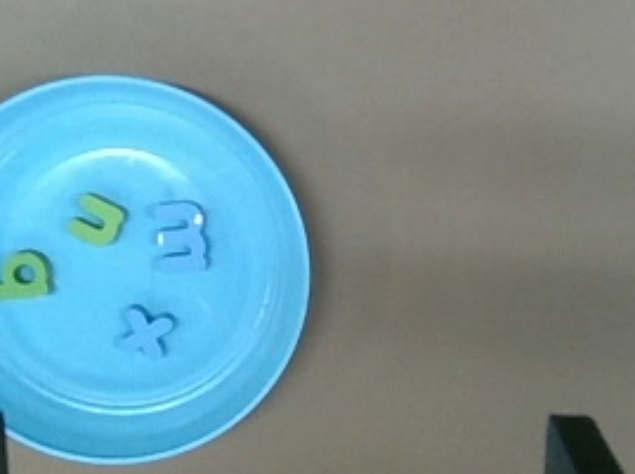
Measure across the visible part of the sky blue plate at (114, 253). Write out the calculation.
Actual size: about 19.9 cm
Edge pixels: (109, 76), (109, 461)
Size in pixels = 461 - 76 = 385 px
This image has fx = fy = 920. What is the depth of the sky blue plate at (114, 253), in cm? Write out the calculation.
Depth = focal length * actual size / size in pixels = 920 * 19.9 / 385 = 47.6 cm
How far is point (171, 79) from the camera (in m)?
0.47
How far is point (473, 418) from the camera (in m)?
0.50
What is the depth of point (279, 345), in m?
0.47
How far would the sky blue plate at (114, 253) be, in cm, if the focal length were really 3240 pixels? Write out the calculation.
Depth = focal length * actual size / size in pixels = 3240 * 19.9 / 385 = 167.5 cm
